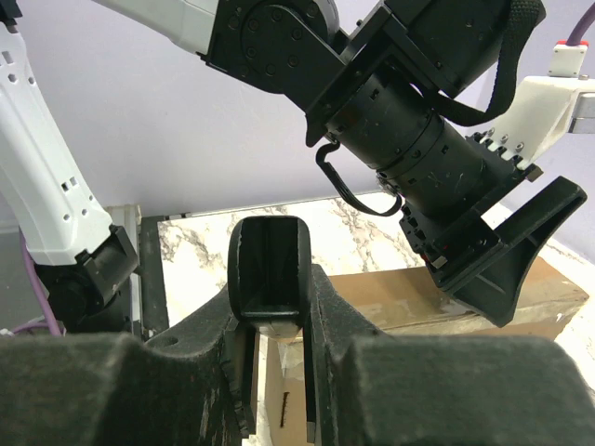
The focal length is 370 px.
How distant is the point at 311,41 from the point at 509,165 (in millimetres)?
144

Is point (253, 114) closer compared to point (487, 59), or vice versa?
point (487, 59)

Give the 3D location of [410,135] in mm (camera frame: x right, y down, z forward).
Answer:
(67, -55, 221)

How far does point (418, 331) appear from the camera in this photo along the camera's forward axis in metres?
0.273

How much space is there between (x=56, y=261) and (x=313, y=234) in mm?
402

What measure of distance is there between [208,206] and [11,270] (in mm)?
330

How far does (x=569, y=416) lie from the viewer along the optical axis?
1.18 inches

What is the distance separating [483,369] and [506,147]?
0.253 meters

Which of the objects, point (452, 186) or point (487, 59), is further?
point (452, 186)

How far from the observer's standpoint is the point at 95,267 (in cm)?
34.7

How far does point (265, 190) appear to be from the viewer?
2.478ft

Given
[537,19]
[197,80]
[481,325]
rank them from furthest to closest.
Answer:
[197,80], [481,325], [537,19]

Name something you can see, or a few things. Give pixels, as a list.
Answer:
- box (437, 293)

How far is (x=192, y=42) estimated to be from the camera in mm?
204

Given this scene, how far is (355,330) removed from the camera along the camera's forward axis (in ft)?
0.260

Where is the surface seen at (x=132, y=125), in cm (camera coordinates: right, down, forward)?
(-27.5, -16.4, 59.2)

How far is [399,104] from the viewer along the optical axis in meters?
0.215

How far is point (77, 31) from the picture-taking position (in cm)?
49.6
